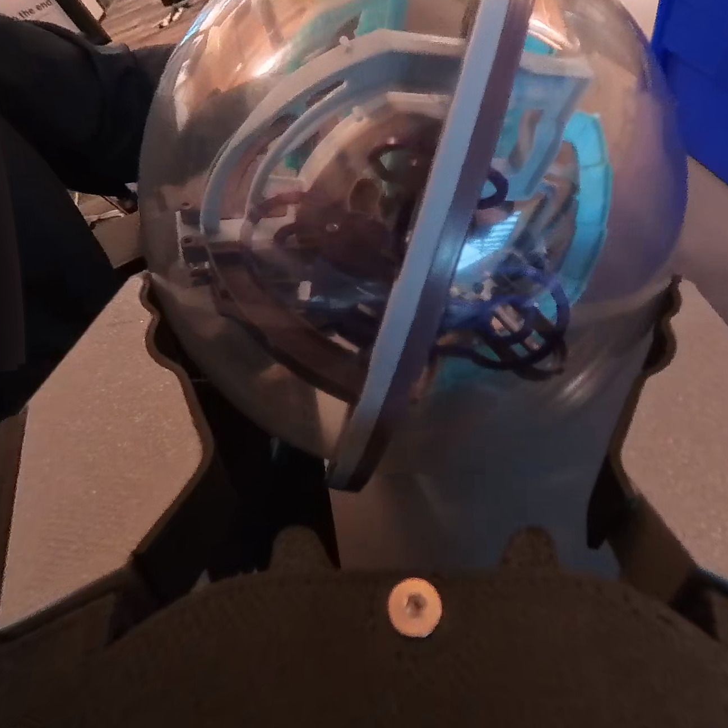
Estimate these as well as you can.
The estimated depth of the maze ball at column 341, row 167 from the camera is 84 mm.
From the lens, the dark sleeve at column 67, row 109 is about 333 mm away.
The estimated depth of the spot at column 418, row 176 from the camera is 79 mm.
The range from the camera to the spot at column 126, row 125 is 363 mm.
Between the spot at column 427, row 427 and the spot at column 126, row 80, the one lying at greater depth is the spot at column 126, row 80.
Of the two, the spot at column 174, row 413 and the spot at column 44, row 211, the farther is the spot at column 44, row 211.
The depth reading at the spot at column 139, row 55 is 361 mm.
